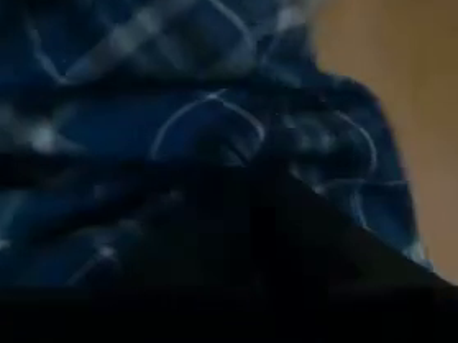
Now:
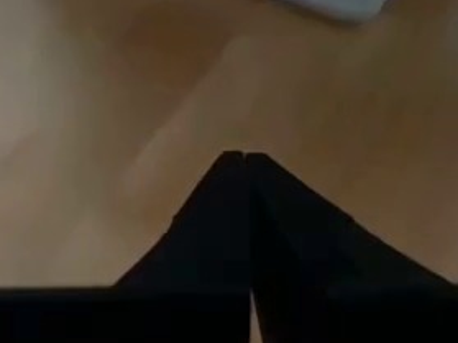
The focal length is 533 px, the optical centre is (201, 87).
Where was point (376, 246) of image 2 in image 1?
on the gripper
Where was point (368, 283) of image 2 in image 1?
on the gripper
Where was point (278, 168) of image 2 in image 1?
on the gripper
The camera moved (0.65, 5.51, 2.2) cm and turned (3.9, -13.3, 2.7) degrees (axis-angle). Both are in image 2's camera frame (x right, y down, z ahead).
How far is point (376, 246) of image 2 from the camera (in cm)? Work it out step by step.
Same point in image 1: it moves with the camera, so can't triangulate
Estimated depth ≈ 6.8 cm
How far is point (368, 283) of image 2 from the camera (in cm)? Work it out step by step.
Same point in image 1: it moves with the camera, so can't triangulate
Estimated depth ≈ 5.8 cm
